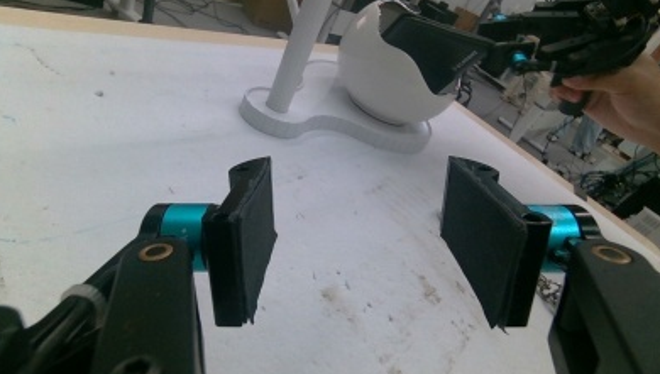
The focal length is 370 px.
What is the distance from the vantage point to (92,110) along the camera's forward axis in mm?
236

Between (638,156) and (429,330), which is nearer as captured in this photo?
(429,330)

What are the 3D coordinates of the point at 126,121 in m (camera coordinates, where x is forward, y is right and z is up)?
(0.242, -0.136, 0.044)

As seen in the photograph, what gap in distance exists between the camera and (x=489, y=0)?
3.821 metres

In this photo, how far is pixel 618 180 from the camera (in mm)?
2511

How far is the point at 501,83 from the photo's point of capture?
13.022 ft

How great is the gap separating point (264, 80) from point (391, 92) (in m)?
0.131

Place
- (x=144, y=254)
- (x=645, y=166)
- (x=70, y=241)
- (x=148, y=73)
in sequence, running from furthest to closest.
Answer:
1. (x=645, y=166)
2. (x=148, y=73)
3. (x=70, y=241)
4. (x=144, y=254)

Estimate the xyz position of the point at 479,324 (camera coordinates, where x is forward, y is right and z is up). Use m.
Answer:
(0.239, 0.097, -0.089)

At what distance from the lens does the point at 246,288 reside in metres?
0.082

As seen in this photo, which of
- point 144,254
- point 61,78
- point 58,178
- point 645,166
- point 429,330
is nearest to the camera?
point 144,254

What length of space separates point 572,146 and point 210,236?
12.831ft

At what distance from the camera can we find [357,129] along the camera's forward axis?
1.180 ft

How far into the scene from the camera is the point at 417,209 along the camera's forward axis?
314 millimetres

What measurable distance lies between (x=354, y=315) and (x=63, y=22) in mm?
330

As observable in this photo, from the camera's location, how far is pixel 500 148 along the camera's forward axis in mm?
551

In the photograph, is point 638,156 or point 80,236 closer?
point 80,236

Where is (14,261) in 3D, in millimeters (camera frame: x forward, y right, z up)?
(149, -130, -31)

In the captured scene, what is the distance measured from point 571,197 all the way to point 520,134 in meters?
2.385

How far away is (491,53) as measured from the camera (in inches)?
12.87

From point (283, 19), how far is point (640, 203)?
2634 mm

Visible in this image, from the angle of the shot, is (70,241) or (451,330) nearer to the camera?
(70,241)

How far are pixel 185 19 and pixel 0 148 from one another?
85.90 inches
